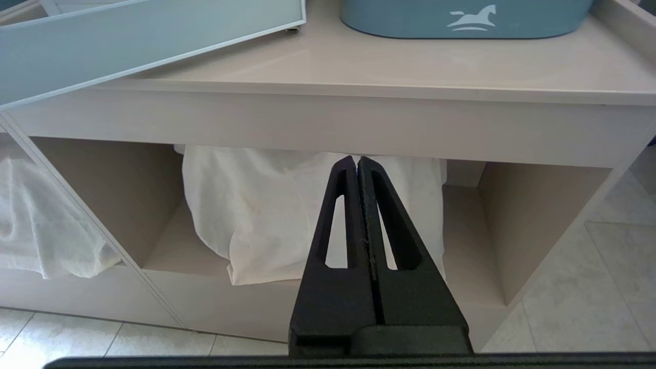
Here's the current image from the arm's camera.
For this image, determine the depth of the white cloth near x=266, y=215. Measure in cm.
70.0 cm
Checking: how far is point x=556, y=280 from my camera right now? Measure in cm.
114.7 cm
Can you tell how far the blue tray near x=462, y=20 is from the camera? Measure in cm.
41.5 cm
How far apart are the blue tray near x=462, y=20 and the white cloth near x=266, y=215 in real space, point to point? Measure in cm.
49.3 cm
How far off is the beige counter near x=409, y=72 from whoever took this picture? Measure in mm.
381 mm
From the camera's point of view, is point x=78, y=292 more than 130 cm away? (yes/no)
no
